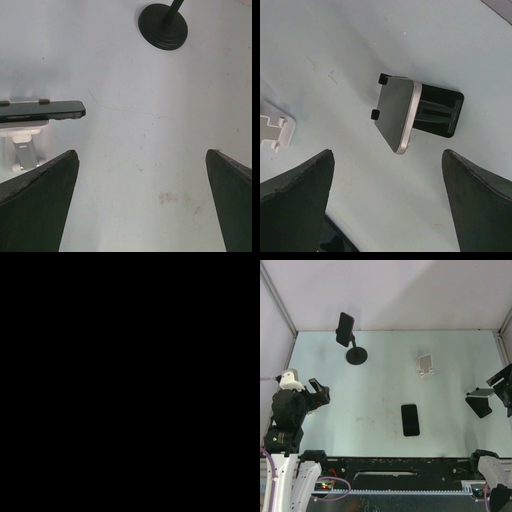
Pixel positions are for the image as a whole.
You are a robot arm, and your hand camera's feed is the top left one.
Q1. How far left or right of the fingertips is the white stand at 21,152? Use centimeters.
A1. left: 15.0 centimeters

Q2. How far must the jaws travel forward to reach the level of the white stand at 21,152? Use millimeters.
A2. 73 millimeters

